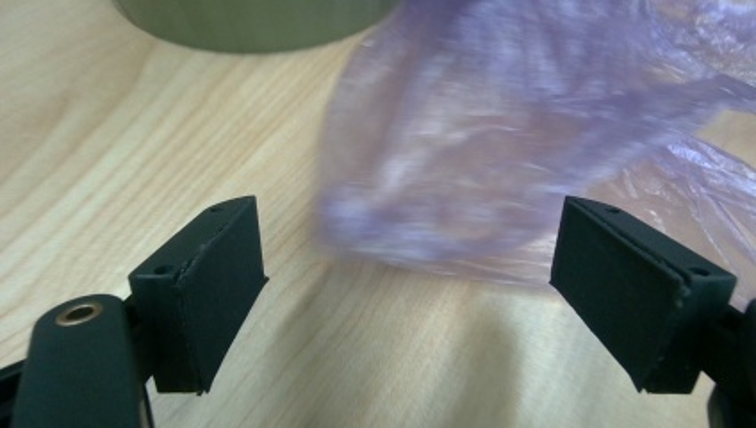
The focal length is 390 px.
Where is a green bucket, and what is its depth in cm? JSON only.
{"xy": [254, 20], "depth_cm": 15.6}
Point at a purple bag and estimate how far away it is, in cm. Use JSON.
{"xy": [500, 161], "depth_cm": 14.7}
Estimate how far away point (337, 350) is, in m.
0.110
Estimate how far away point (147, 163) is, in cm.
13.9
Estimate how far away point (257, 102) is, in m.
0.156
